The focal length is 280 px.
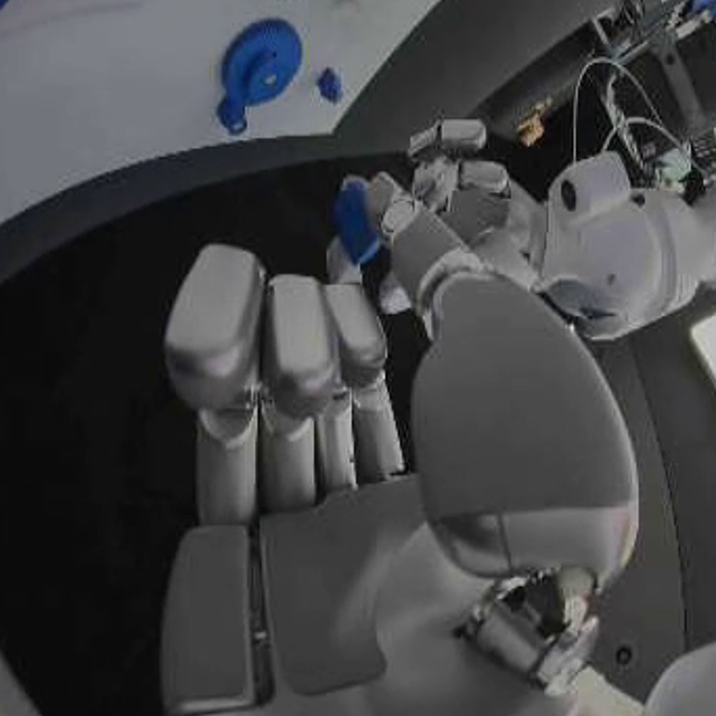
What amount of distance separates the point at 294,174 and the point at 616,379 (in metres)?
2.363

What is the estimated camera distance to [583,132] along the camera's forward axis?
1.437 meters

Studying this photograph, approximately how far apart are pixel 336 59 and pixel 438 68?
194 millimetres

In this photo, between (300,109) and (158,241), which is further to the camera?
(158,241)

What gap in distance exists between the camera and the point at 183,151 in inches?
7.38

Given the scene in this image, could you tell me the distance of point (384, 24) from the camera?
0.567ft

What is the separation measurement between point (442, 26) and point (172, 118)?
0.278 m

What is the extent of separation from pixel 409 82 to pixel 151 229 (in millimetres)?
569

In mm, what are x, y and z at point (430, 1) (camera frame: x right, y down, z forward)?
(54, -253, 162)

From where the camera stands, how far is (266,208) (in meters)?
0.722

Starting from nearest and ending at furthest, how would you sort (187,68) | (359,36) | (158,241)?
(187,68) < (359,36) < (158,241)

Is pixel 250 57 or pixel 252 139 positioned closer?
pixel 250 57

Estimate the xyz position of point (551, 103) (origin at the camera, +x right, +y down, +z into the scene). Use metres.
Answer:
(1.073, -1.152, 1.073)

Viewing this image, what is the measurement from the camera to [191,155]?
0.656 feet

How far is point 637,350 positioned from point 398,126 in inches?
92.54

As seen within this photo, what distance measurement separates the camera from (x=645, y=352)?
1.396 meters

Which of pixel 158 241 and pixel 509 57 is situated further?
pixel 158 241

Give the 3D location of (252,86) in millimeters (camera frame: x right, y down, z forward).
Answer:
(-77, -141, 148)

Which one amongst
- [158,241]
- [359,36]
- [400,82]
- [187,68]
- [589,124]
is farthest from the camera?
[589,124]

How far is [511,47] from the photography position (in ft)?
0.971

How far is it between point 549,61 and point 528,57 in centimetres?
66.8

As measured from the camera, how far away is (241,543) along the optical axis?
0.076 m

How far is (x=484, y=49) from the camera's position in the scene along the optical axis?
0.923 ft
